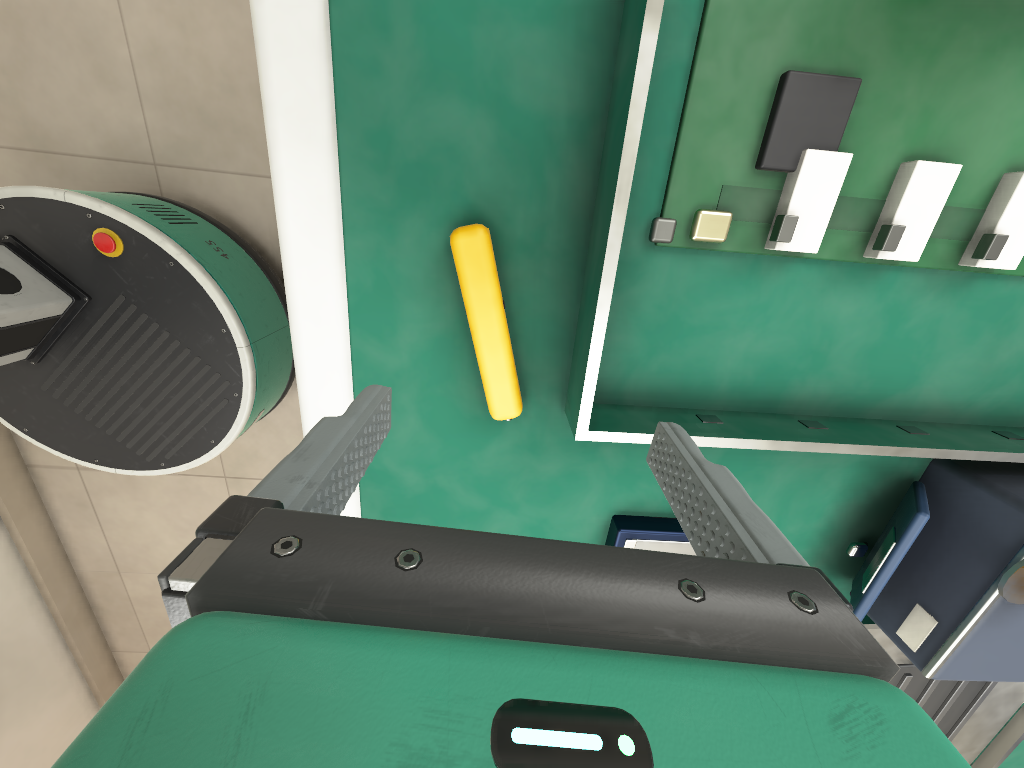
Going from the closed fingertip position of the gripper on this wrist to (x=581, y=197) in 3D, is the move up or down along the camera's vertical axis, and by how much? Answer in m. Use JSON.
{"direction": "up", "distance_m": 0.139}

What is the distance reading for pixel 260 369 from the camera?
807mm

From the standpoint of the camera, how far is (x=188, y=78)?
799 mm

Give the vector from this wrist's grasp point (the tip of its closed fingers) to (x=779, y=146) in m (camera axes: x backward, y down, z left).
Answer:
(-0.071, -0.162, -0.158)

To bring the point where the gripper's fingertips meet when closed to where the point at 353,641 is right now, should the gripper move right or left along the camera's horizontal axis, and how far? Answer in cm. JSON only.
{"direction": "left", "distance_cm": 2.7}

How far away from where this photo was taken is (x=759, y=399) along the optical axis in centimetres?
31.6

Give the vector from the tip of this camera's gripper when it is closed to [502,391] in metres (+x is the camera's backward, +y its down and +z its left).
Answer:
(-0.117, -0.012, 0.012)

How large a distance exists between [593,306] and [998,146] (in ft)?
0.914

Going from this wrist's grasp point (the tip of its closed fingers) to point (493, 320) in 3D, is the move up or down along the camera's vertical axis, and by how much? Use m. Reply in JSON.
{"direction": "up", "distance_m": 0.060}

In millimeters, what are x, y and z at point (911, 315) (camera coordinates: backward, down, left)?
(-293, -52, -302)

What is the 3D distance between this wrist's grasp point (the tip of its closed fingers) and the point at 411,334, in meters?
0.154

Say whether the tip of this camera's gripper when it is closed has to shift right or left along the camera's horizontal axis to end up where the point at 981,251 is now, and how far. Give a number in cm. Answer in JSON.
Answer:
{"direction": "right", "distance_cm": 30.8}

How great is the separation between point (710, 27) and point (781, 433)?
26.4 centimetres

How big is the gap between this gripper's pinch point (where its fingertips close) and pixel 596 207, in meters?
0.165

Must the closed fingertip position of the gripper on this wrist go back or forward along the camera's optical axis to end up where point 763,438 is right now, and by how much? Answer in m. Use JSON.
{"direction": "forward", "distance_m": 0.115}

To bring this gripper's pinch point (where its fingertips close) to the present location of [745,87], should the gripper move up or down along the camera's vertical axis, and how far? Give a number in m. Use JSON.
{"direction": "up", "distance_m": 0.193}

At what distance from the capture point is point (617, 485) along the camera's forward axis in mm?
345

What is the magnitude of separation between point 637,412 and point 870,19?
0.870ft

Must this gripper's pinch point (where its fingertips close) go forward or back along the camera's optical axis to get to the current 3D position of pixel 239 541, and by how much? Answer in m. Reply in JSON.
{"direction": "back", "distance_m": 0.098}

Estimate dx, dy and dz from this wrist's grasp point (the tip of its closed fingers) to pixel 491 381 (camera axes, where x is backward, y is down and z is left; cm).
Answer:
(-11.4, -1.9, 2.0)
